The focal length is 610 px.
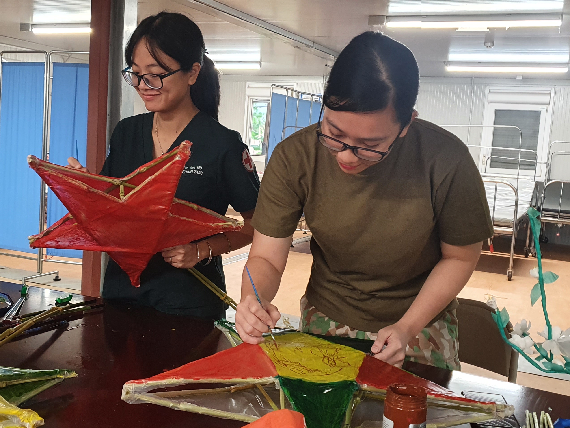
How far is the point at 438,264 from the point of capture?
1436 mm

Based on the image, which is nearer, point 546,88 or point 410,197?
point 410,197

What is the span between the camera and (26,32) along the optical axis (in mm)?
8858

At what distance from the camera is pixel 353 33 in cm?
732

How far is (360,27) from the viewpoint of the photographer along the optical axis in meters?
6.90

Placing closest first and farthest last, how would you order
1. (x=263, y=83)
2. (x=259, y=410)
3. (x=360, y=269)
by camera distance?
(x=259, y=410) < (x=360, y=269) < (x=263, y=83)

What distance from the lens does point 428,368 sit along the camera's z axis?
51.4 inches

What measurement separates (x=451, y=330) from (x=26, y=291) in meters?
1.11

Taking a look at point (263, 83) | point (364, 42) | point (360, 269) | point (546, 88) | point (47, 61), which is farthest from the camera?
point (263, 83)

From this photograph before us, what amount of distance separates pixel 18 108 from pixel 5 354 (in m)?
4.45

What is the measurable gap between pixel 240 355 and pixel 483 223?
635mm

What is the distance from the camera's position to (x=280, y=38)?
25.0ft

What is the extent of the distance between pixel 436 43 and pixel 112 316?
685 centimetres

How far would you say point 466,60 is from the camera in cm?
886

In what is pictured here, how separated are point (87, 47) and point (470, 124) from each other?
257 inches

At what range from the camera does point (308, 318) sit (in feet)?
5.31

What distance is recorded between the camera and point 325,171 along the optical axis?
1.46 m

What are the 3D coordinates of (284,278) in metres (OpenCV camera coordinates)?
(-0.01, 0.65, 6.16)

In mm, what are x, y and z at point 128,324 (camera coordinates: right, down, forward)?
(-385, 270, 1470)

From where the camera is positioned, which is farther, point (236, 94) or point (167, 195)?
point (236, 94)

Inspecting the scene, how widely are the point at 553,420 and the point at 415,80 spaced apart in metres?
0.68

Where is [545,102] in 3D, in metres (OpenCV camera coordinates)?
(4.16, -1.79, 10.01)

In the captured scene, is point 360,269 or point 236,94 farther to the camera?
point 236,94
